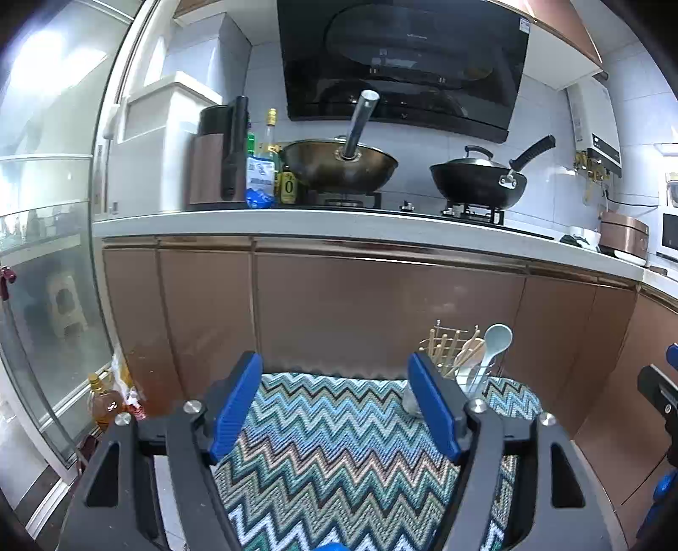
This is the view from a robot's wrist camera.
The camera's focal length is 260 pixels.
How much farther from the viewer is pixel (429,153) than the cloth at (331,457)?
56.8 cm.
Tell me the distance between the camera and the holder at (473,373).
39.3 cm.
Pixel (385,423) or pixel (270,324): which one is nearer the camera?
Pixel (385,423).
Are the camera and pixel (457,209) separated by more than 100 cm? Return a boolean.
False
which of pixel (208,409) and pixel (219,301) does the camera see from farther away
Pixel (219,301).
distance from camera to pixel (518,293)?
45.8 cm.
